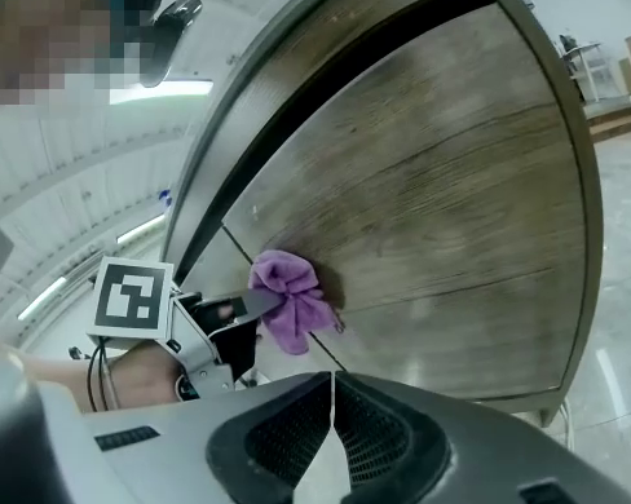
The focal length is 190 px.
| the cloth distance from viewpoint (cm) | 24 |
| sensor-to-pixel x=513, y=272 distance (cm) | 12 |
